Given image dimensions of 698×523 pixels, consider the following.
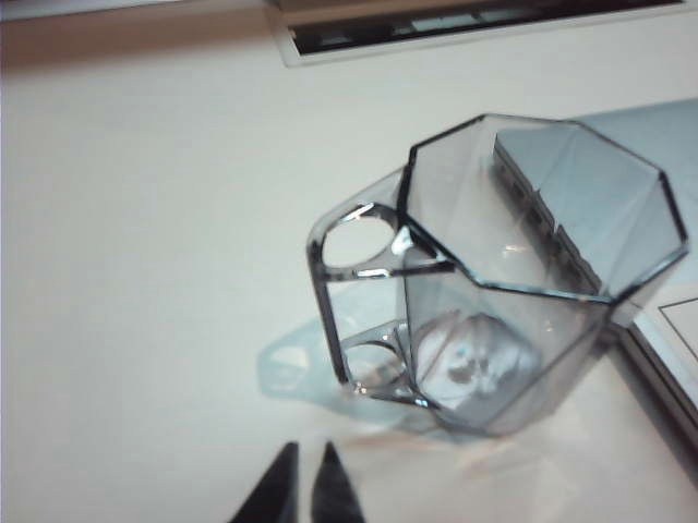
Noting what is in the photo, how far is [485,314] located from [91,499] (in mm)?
160

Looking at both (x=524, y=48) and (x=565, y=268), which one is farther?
(x=524, y=48)

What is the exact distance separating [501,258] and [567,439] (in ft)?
0.316

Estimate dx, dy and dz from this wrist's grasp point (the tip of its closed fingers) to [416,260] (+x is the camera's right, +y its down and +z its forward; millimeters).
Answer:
(25, -38, 37)

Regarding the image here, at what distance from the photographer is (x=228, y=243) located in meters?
0.269

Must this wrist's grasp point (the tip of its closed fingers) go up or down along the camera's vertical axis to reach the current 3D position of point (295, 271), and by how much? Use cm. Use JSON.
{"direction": "up", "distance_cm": 3.3}

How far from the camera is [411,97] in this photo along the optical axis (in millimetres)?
364

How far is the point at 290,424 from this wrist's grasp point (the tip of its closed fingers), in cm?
11.3

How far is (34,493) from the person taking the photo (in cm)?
18.5

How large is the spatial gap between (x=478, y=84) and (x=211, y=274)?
24.9 cm

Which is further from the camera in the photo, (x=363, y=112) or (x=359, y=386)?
(x=363, y=112)

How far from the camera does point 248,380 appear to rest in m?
0.215

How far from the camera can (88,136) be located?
33.3cm

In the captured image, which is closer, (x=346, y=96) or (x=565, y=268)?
(x=565, y=268)

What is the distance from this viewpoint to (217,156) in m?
0.319

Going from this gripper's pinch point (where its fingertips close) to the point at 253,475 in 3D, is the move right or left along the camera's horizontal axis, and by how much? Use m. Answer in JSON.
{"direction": "left", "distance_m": 0.031}

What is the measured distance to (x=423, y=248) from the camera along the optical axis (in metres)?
0.131

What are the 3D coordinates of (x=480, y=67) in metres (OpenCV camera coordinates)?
(0.097, -0.155, 0.393)

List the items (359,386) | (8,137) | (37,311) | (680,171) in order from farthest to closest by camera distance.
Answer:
(8,137)
(680,171)
(37,311)
(359,386)

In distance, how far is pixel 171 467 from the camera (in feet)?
0.628

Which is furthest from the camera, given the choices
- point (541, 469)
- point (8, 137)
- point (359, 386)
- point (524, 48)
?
point (524, 48)

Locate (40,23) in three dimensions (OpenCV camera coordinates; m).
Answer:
(-0.288, -0.218, 0.448)

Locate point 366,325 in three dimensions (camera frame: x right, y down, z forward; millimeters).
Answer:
(4, 30, 234)

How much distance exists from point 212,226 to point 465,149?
0.158 metres

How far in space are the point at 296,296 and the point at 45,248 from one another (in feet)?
0.461

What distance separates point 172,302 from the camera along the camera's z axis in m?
0.243

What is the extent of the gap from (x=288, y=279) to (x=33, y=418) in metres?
0.123
